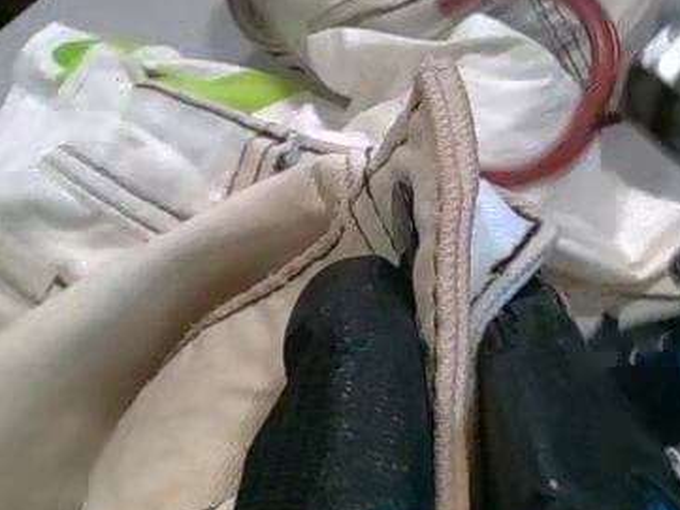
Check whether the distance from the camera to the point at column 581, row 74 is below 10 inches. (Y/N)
N
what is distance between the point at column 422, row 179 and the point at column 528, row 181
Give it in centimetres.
About 26.1 centimetres
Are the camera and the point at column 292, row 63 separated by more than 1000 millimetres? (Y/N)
N
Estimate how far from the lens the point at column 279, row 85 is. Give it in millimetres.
About 505 millimetres
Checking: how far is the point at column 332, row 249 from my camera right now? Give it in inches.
About 4.3 inches
